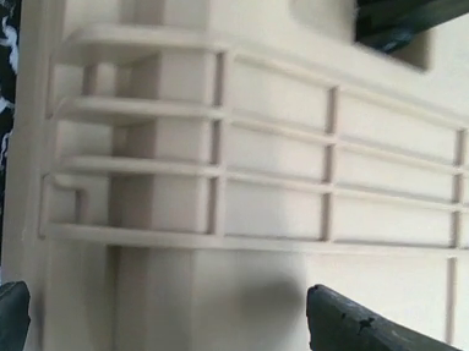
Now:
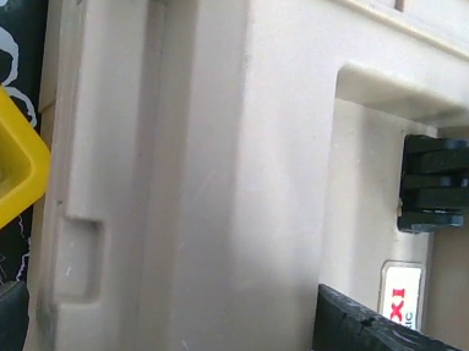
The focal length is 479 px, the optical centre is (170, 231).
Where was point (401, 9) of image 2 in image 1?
out of view
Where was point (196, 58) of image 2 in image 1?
out of view
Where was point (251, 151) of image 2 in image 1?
out of view
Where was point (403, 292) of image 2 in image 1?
out of view
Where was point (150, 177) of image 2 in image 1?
out of view
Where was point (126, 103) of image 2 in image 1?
out of view
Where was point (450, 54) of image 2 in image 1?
out of view
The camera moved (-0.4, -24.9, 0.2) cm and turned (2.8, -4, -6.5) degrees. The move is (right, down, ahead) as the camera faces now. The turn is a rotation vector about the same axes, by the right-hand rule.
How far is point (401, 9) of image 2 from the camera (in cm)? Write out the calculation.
Match in image 1: out of view, so can't triangulate
Estimated depth ≈ 14.0 cm
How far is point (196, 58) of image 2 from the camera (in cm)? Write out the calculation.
Match in image 1: out of view, so can't triangulate
Estimated depth ≈ 11.3 cm
